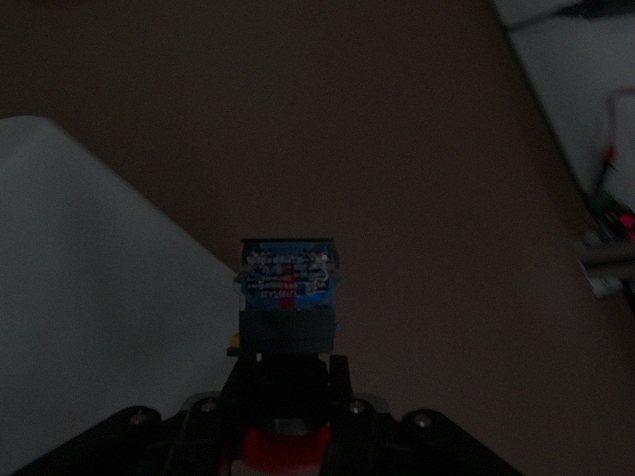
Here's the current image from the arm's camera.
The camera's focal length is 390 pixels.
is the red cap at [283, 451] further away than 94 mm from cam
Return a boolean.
true
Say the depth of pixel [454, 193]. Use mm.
489 mm
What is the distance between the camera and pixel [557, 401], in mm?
456 mm
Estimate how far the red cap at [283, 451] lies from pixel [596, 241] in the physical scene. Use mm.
525 mm
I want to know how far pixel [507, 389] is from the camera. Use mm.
453 mm
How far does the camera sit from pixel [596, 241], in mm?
492 mm
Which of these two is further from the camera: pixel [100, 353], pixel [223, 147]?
pixel [223, 147]
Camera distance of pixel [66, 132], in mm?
455 mm
